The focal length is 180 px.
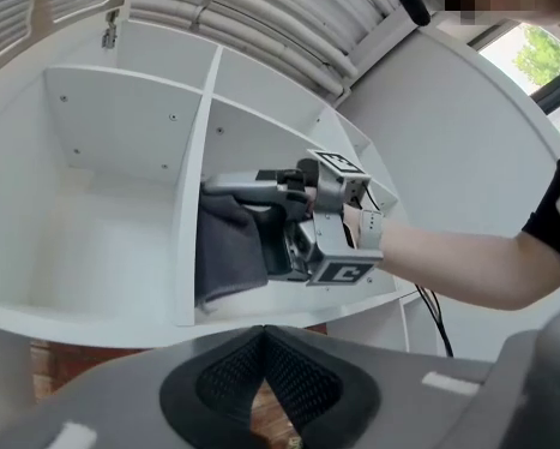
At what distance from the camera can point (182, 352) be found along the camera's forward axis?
64mm

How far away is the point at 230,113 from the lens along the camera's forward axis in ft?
0.903

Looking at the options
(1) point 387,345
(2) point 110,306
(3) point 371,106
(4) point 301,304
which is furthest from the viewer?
(3) point 371,106

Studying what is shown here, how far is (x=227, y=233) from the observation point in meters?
0.164

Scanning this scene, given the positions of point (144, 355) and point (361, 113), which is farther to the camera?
point (361, 113)

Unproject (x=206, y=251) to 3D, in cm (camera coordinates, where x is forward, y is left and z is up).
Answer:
(15.1, 6.5, -2.3)

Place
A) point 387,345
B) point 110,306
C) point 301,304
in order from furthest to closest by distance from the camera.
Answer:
point 301,304
point 387,345
point 110,306

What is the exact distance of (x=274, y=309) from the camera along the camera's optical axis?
0.425 metres

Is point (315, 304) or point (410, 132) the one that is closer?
point (315, 304)

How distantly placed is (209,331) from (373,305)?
25.4 centimetres

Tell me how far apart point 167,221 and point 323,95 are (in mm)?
1409

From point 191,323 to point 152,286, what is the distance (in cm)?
26.3

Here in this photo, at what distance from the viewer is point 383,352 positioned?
0.213ft

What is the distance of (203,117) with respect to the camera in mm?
214

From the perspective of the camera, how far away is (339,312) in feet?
0.688

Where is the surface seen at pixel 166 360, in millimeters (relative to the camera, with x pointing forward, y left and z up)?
(55, 47, -57)

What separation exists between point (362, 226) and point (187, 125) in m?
0.318

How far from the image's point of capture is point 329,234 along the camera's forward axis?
0.505 feet

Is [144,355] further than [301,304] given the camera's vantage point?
No

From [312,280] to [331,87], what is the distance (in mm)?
1392

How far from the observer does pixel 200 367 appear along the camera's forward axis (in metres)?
0.054

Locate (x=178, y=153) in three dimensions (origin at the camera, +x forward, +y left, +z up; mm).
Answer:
(325, 204, 149)

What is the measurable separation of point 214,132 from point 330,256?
0.982 ft
